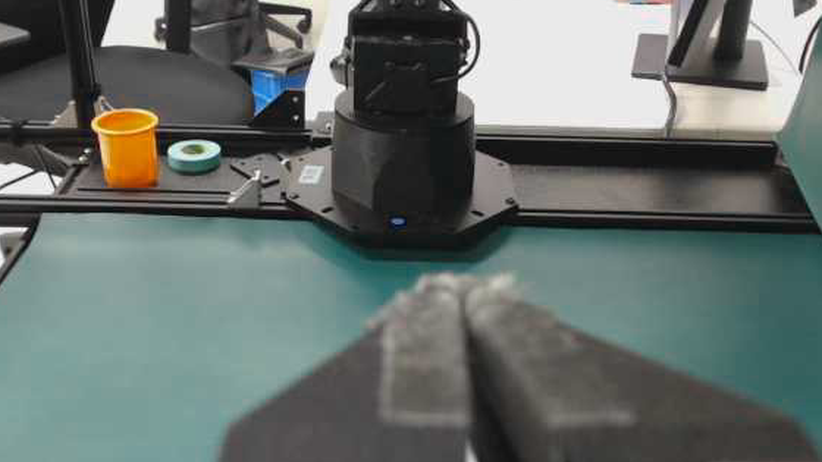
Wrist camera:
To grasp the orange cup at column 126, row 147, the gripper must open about 0.048 m.
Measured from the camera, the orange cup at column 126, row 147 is 0.798 m away.
